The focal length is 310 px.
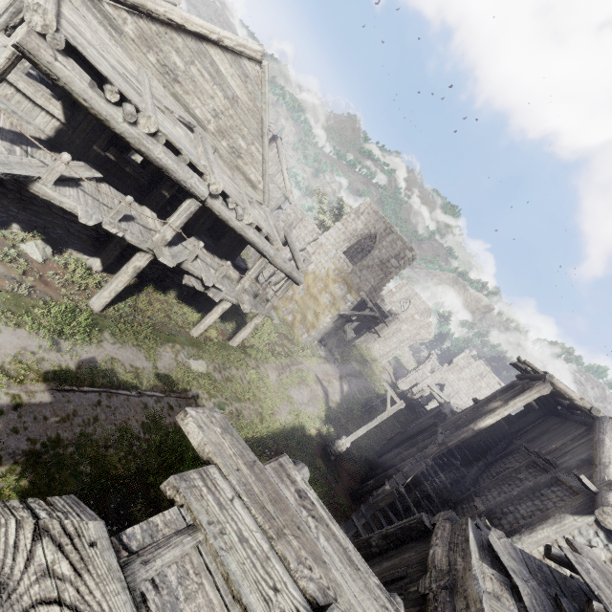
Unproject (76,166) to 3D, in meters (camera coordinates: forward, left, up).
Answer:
(7.95, 5.97, 3.61)

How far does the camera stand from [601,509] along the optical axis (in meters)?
7.59

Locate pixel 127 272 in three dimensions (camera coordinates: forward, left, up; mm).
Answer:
(9297, 5418, 1031)

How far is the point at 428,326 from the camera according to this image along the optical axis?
145ft

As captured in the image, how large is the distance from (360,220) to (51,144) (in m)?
19.9

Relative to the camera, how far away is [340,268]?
24297mm

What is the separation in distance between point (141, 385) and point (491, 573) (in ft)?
28.7

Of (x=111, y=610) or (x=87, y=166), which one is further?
(x=87, y=166)

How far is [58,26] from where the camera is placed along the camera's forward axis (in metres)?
5.62

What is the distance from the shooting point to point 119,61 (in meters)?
7.14

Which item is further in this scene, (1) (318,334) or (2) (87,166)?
(1) (318,334)

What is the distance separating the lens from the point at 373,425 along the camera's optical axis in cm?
1551

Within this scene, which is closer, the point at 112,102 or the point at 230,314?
the point at 112,102

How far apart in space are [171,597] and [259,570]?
0.58 m

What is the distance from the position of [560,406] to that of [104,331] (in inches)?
796

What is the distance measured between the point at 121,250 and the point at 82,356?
14.5 ft

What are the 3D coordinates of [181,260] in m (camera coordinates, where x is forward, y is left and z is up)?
(9.77, 3.98, 1.45)

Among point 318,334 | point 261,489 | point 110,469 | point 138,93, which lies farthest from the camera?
point 318,334

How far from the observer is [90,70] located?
7.59 metres

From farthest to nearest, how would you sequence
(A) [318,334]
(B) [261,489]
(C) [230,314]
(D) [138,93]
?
(A) [318,334] > (C) [230,314] > (D) [138,93] > (B) [261,489]

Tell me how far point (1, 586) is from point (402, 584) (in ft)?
19.7

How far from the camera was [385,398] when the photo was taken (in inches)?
1308

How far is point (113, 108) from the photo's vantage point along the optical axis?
6680mm
